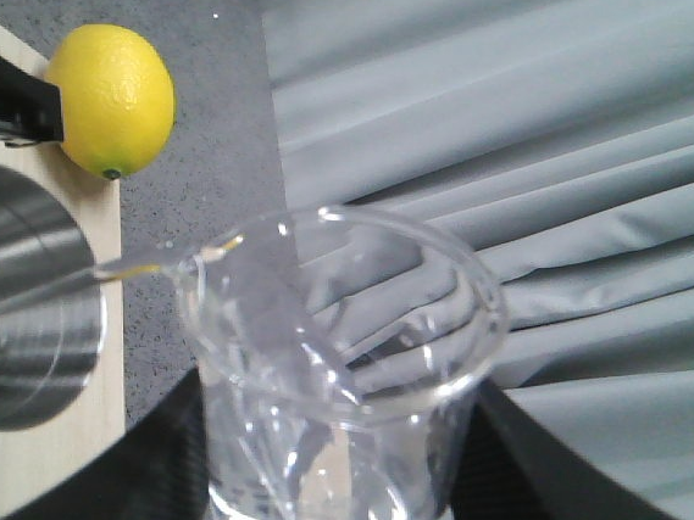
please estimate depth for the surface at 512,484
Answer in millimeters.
83mm
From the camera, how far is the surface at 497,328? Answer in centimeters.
29.1cm
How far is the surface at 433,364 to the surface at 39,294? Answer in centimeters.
8.7cm
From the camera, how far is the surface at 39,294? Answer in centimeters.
11.5cm
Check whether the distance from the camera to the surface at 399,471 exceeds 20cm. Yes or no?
No
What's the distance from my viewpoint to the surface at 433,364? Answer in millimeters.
145mm
